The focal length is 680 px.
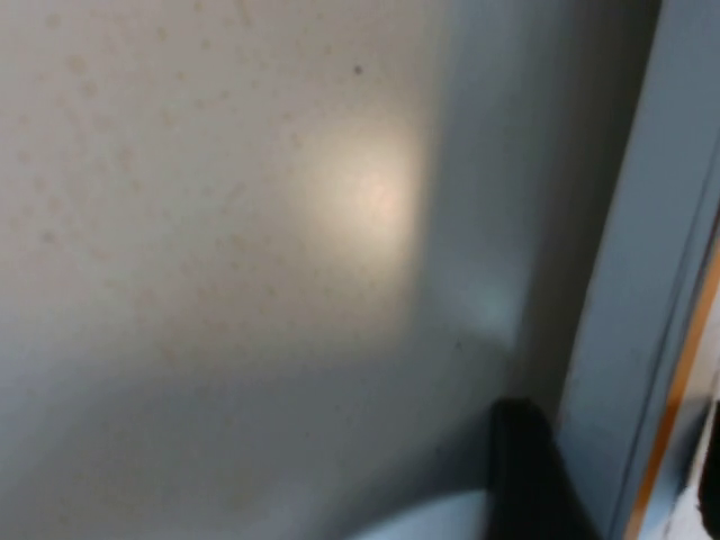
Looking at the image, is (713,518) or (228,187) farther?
(713,518)

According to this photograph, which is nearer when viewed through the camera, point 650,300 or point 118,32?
point 118,32

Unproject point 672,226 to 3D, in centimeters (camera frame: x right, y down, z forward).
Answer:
(4.5, -0.8, 9.8)

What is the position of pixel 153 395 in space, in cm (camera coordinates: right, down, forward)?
(-2.2, 1.3, 7.4)

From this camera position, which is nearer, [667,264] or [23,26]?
[23,26]

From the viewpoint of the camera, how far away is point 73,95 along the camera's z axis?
61 millimetres

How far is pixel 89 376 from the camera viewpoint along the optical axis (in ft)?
0.226

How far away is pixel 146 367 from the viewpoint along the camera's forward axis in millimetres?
73

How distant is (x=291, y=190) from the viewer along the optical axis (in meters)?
0.079

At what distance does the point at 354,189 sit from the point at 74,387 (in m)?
0.040

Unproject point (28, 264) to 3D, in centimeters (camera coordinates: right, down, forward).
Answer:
(-3.0, -0.1, 6.2)

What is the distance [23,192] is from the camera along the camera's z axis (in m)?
0.060

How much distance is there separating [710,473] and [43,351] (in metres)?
0.101

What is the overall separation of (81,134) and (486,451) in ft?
0.294

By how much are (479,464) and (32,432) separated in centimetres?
7.9

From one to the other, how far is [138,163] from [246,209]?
0.044ft

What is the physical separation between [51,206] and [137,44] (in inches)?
0.66

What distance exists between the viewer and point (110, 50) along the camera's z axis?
6.2cm

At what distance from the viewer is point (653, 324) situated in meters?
0.101

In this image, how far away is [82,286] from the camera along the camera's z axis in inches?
2.60

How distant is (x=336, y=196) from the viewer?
0.275 feet
